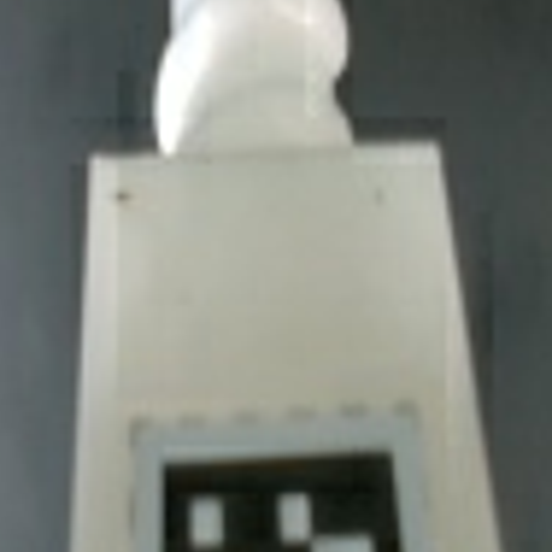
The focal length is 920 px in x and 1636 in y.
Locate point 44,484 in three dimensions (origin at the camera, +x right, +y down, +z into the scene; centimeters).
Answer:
(-4.4, 2.2, 17.2)

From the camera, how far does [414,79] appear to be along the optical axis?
15.9cm

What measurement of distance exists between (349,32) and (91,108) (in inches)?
1.78

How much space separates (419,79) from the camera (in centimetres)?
15.9

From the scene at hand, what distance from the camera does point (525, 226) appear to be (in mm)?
163

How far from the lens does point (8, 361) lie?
0.168 m

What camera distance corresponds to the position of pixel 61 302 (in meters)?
0.167

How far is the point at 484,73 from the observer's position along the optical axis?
6.27 inches

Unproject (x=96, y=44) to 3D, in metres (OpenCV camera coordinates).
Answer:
(-0.031, -0.023, 0.159)

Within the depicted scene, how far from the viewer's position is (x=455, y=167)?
16.2cm

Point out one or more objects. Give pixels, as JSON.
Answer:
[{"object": "knobbed threaded pin", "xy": [255, 14]}]

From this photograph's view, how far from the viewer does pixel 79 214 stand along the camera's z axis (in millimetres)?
164
